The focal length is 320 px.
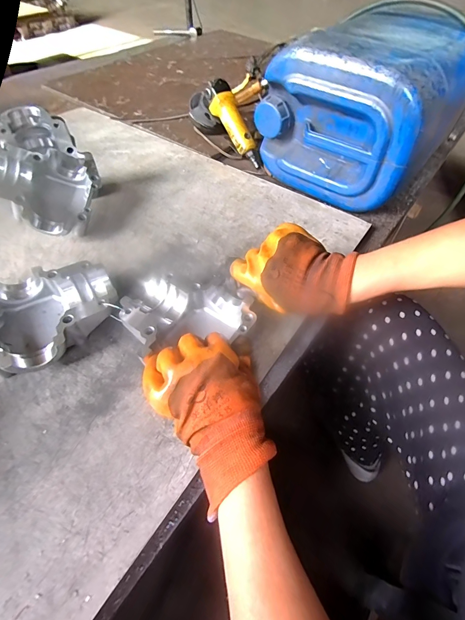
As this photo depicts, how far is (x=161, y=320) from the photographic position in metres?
0.388

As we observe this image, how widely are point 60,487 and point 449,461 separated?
440 mm

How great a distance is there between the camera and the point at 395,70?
1.315ft

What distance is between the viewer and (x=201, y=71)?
0.994 metres

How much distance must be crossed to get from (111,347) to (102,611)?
9.37 inches

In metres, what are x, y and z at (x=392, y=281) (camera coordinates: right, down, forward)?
(0.171, -0.032, 0.331)

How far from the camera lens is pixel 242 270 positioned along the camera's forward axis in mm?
373

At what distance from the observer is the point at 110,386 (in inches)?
14.60

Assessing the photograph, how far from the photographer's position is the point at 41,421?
1.150 feet

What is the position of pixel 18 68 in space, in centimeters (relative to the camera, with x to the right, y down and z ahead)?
(-123.2, -139.4, 180.6)

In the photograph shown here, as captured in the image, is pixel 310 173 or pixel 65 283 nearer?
pixel 65 283

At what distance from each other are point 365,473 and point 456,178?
5.099 feet

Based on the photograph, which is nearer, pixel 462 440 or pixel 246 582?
pixel 246 582

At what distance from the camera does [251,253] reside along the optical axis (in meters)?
0.378

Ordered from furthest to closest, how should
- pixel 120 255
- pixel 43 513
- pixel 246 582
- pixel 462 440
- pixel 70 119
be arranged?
pixel 70 119 > pixel 120 255 > pixel 462 440 > pixel 43 513 > pixel 246 582

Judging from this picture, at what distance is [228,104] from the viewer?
2.137ft

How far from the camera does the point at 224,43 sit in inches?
46.51

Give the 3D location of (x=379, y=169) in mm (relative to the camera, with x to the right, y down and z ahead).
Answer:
(236, -226, 486)

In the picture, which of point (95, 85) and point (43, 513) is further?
point (95, 85)

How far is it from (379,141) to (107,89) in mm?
793

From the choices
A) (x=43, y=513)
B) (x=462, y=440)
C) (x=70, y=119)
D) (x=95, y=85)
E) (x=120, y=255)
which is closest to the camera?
(x=43, y=513)

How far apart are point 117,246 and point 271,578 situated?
0.448 m

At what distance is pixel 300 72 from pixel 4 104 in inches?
34.16
